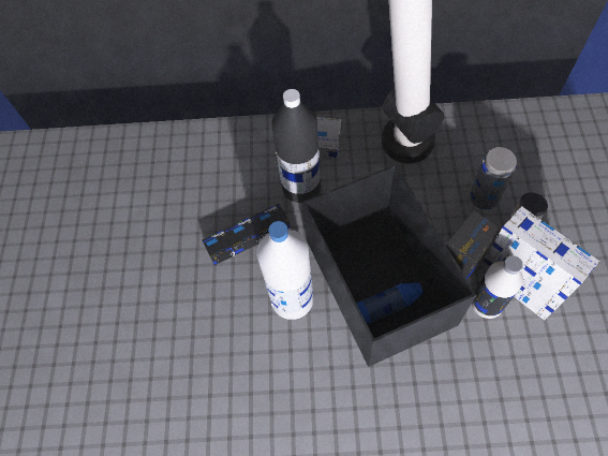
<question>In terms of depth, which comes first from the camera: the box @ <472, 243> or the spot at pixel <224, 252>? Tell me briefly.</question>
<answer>Pretty sure it's the box @ <472, 243>.</answer>
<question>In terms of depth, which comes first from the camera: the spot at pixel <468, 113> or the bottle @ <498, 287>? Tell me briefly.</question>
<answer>Pretty sure it's the bottle @ <498, 287>.</answer>
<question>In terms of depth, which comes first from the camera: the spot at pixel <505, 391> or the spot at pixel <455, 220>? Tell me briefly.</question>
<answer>Pretty sure it's the spot at pixel <505, 391>.</answer>
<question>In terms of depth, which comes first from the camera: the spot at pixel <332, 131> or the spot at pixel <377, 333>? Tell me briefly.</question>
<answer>Pretty sure it's the spot at pixel <377, 333>.</answer>
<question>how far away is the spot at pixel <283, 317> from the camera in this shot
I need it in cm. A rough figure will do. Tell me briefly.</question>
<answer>I'd estimate 115 centimetres.</answer>
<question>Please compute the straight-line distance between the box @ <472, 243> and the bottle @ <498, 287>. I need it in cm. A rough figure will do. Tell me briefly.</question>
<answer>roughly 9 centimetres</answer>
